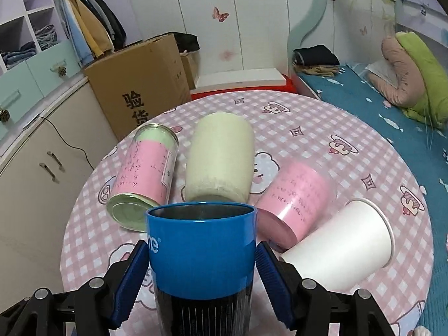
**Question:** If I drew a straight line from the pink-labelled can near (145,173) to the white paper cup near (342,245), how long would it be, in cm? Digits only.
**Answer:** 19.5

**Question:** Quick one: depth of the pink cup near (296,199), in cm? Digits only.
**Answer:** 15.8

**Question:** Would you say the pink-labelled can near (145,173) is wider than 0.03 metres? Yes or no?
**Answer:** Yes

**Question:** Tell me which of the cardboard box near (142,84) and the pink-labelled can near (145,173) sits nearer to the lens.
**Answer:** pink-labelled can

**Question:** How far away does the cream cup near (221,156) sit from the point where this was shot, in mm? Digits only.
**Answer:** 192

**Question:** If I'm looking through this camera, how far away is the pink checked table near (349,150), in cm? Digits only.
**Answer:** 24.8

